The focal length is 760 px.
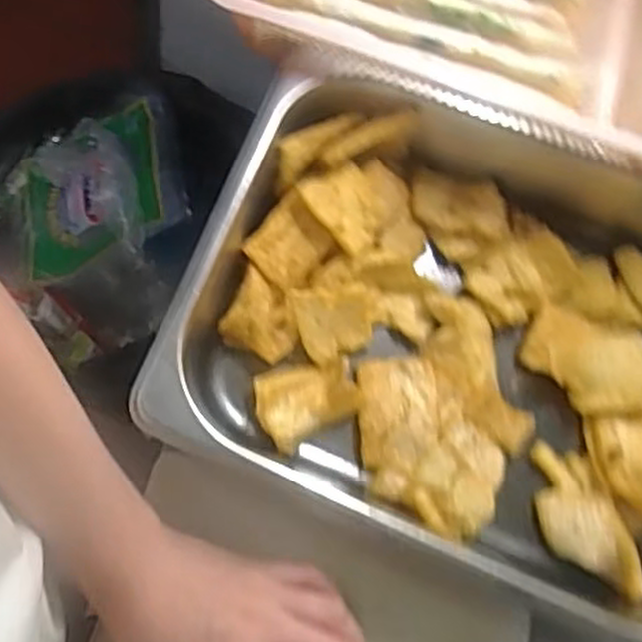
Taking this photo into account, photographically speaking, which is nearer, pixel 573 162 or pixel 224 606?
pixel 224 606

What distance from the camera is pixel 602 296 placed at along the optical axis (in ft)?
1.713

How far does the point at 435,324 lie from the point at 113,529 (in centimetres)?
23.1

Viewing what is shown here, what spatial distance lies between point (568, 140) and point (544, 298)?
10.0 cm

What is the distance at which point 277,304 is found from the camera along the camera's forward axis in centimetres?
48.0

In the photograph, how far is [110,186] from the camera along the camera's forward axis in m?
0.835

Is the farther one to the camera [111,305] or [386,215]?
[111,305]

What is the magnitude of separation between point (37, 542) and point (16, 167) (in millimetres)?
700

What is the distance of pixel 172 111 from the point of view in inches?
37.69

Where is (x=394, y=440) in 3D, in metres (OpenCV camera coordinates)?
(0.039, 0.064, 0.476)

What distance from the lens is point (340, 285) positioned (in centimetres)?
47.6

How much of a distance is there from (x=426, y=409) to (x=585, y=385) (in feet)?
0.315

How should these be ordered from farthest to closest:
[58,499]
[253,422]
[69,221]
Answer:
[69,221], [253,422], [58,499]

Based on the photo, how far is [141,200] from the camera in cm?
82.6

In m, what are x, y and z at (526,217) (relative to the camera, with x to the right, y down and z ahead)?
(0.133, -0.071, 0.521)

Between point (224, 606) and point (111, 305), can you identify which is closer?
point (224, 606)

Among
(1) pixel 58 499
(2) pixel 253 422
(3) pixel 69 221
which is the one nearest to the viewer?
(1) pixel 58 499

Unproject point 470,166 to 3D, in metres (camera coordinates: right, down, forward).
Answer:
(0.098, -0.105, 0.517)

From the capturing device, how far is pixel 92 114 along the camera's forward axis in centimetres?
92.8

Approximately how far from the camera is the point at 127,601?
379mm

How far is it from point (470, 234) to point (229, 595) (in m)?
0.264

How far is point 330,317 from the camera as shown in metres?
0.474

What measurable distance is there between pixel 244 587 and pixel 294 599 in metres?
0.025
